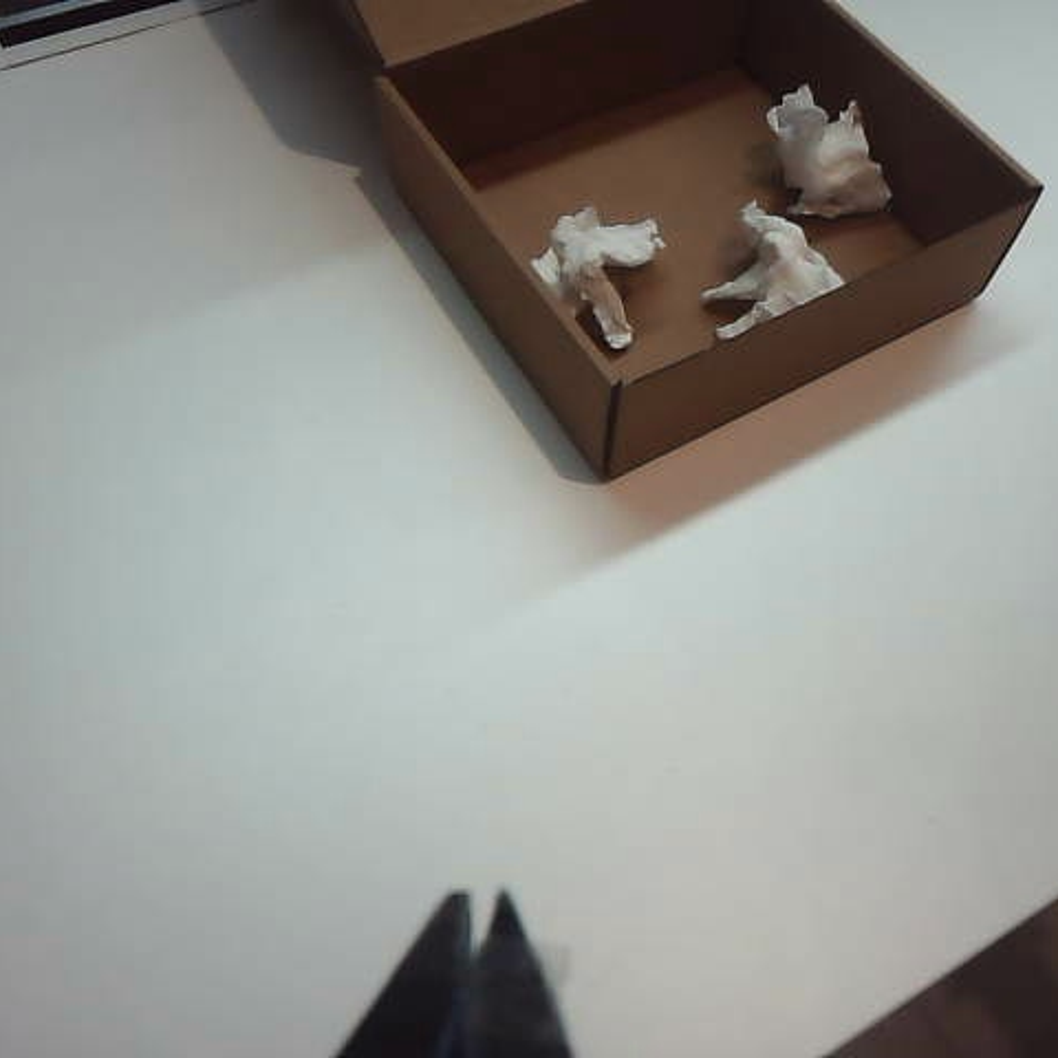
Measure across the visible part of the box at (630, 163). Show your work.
Actual span ~ 21.1 cm
Edge pixels: (446, 255), (877, 42)
Span in pixels = sqrt((877 - 446)**2 + (255 - 42)**2) = 481 px
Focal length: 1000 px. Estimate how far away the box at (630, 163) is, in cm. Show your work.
Distance from the camera = focal length * actual span / span in pixels = 1000 * 21.1 / 481 = 43.9 cm
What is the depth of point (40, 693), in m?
0.343
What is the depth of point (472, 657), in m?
0.357
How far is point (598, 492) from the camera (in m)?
0.394
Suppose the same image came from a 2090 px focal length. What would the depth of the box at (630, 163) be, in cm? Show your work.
Distance from the camera = focal length * actual span / span in pixels = 2090 * 21.1 / 481 = 91.7 cm
